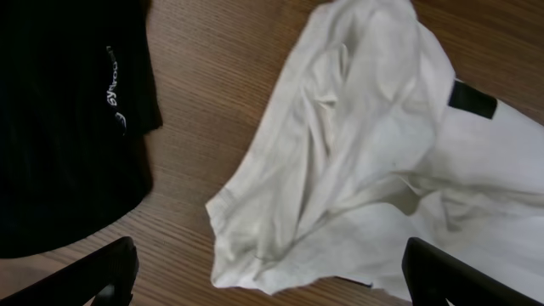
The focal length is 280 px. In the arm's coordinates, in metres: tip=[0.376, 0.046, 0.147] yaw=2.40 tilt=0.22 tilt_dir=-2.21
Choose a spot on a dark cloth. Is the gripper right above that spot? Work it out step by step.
Dark cloth: at (76, 179)
Spot straight below the gripper: (275, 151)
Error right in the picture ≈ -0.180 m
Error up in the picture ≈ -0.028 m
Picture right, in the arm's axes = (cos(yaw), sin(yaw)) = (cos(2.40), sin(2.40)) = (-0.737, 0.675)
Picture up, in the arm's axes = (-sin(yaw), cos(yaw)) = (-0.675, -0.737)
Move = error right * picture right + error up * picture up = -0.180 * (-0.737, 0.675) + (-0.028) * (-0.675, -0.737) = (0.152, -0.101) m
New position = tip + move = (0.376, 0.046) + (0.152, -0.101) = (0.528, -0.055) m
Length of the move = sqrt(0.152^2 + (-0.101)^2) = 0.182 m
Lined up (within 0.02 m)? 0.182 >= 0.02, so no
